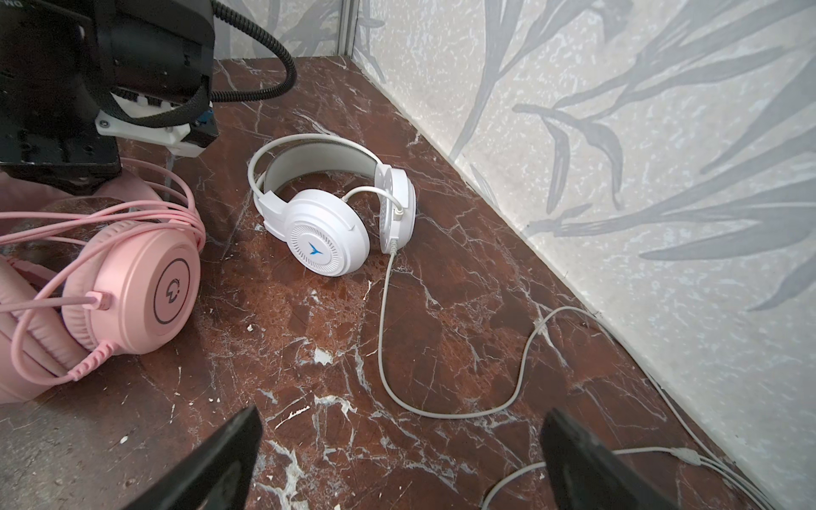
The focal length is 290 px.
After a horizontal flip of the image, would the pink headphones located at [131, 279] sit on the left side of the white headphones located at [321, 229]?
No.
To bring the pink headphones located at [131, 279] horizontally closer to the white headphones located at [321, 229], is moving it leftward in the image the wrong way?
Yes.
